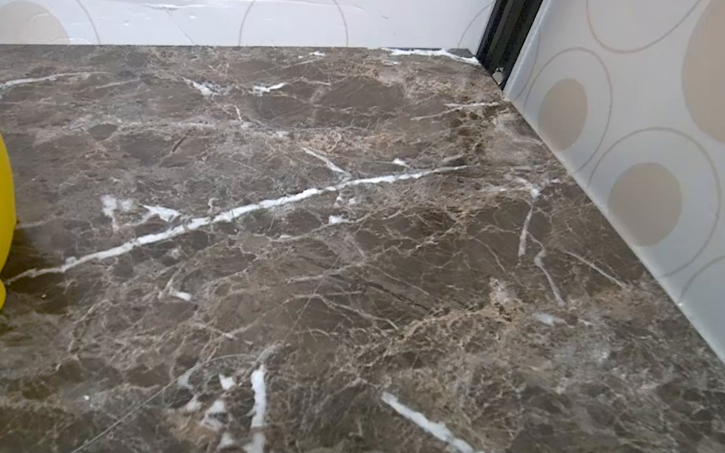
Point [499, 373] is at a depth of 20.4 cm.
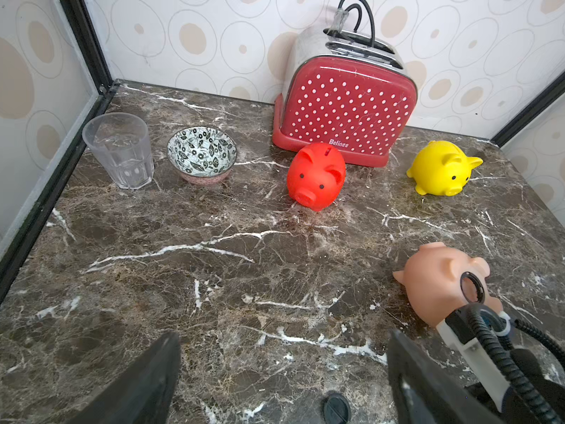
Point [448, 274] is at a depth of 32.2 cm.
